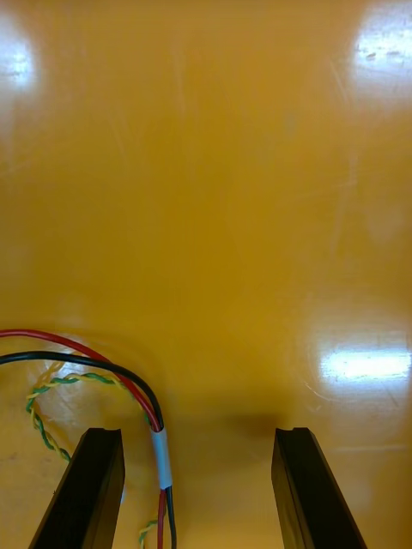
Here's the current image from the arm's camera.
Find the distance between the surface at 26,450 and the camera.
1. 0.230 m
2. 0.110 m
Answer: 2
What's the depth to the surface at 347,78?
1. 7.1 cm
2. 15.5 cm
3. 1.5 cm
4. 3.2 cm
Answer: 1
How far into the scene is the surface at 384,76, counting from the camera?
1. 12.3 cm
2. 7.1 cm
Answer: 2
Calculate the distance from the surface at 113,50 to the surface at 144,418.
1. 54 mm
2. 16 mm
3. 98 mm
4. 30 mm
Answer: 3
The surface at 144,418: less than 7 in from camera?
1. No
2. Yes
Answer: 2
